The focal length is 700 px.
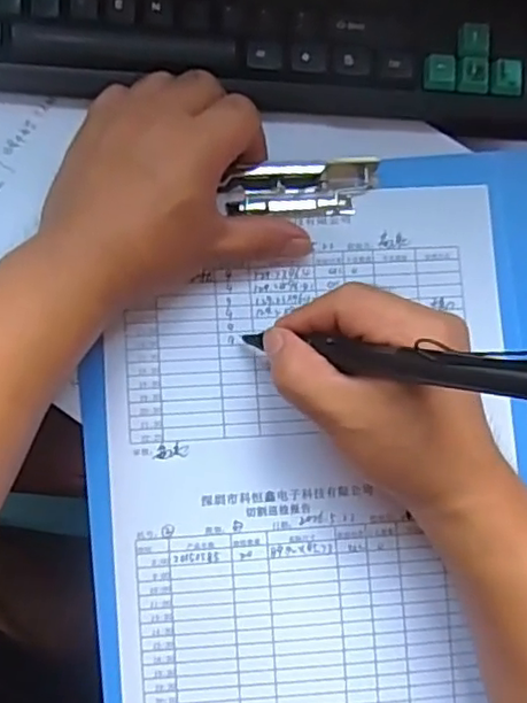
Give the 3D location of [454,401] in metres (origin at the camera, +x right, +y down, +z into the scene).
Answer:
(0.082, 0.022, 0.302)

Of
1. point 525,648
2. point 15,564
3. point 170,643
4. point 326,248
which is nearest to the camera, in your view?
point 525,648

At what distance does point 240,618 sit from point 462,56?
32.1 centimetres

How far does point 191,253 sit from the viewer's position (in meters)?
0.34

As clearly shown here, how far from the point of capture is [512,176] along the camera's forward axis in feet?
1.31

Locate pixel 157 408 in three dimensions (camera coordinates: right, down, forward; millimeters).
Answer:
(-54, 30, 357)

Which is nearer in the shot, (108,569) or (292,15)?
(108,569)

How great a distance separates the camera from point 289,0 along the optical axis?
384 mm

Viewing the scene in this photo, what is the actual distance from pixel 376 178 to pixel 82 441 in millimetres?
210

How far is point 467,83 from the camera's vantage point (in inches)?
15.48

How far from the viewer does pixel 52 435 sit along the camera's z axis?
343 millimetres

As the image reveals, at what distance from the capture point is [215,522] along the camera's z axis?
35.0 centimetres

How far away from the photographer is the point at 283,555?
0.35 m

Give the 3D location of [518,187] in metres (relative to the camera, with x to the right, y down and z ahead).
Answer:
(0.142, -0.090, 0.399)

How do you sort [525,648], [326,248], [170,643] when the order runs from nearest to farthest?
[525,648]
[170,643]
[326,248]

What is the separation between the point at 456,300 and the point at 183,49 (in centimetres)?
19.5

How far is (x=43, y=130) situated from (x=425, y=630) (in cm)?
32.8

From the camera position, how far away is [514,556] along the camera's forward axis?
0.30m

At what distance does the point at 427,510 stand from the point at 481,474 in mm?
28

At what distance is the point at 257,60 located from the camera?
0.38 metres

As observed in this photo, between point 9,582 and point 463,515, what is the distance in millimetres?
352

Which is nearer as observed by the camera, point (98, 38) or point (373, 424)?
point (373, 424)
